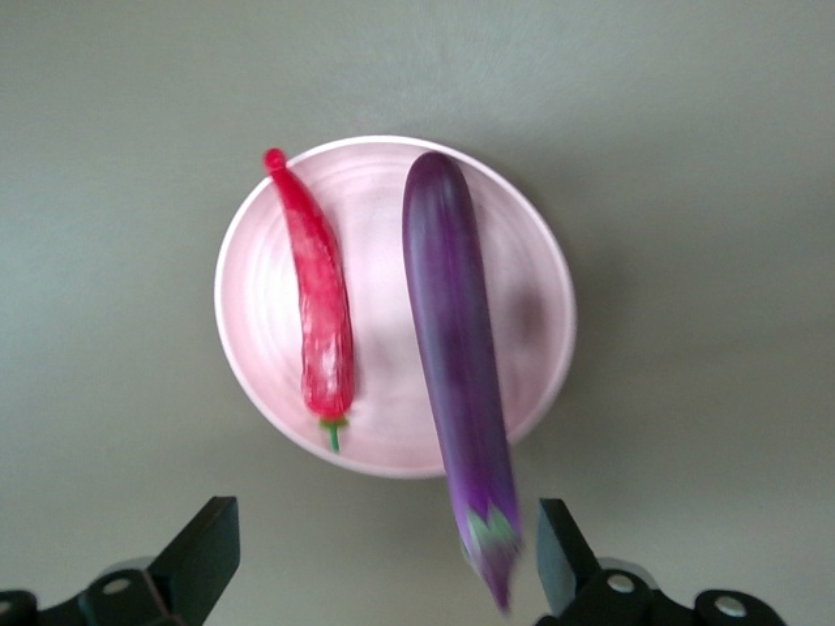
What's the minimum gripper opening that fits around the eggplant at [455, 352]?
3.6 centimetres

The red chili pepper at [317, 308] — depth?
28.2 centimetres

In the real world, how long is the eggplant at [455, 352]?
24.1 centimetres

